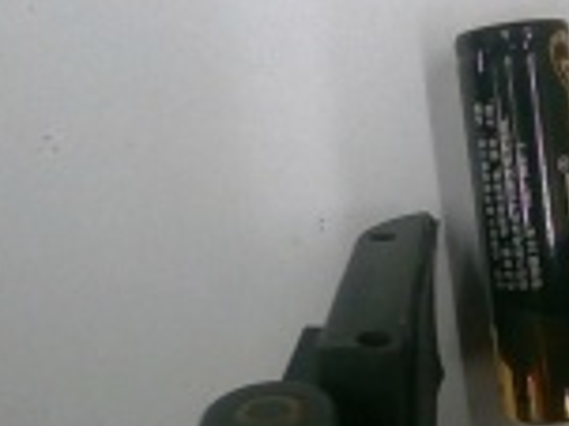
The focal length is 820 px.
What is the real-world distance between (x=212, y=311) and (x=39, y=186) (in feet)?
0.091

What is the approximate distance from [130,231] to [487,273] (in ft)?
0.160

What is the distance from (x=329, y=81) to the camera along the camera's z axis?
0.361ft

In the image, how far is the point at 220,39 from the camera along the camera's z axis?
4.41 inches

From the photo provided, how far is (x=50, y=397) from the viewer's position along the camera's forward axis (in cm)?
12.1

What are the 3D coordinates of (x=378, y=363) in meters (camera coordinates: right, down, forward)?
(0.008, 0.013, 0.069)

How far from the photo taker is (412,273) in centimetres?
8.1

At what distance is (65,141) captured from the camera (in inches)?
4.61

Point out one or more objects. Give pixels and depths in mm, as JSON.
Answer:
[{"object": "table", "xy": [126, 111], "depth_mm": 115}]

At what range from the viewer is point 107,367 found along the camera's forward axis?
11.9 cm

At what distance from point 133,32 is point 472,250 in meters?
0.052

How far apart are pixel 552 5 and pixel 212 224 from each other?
0.054 m

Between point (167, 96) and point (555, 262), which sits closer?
point (555, 262)

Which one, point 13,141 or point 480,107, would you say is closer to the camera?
point 480,107

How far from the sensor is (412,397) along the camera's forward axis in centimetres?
7.2

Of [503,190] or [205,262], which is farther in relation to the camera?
[205,262]

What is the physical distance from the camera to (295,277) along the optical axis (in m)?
0.114

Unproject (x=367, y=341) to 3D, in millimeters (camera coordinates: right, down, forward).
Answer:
(7, 11, 72)
